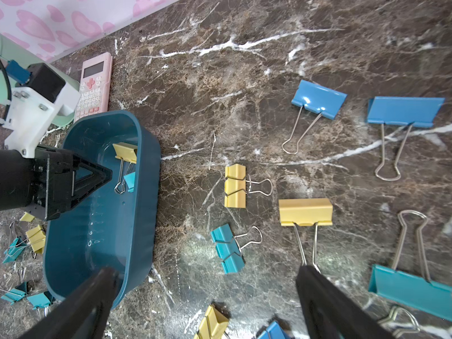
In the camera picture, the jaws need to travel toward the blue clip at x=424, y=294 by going down.
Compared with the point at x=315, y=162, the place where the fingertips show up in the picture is lower.
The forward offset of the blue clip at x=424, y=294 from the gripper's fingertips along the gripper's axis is 0.041 metres.
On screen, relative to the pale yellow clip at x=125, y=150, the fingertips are lower.
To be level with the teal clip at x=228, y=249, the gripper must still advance 0.100 metres.
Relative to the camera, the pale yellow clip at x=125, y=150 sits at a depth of 0.318 metres.
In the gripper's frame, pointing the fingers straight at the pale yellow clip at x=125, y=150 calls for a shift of 0.132 metres to the left and 0.027 metres down.
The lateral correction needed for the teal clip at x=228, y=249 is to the right.
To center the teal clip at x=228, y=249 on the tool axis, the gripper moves 0.029 metres to the right and 0.091 metres down.
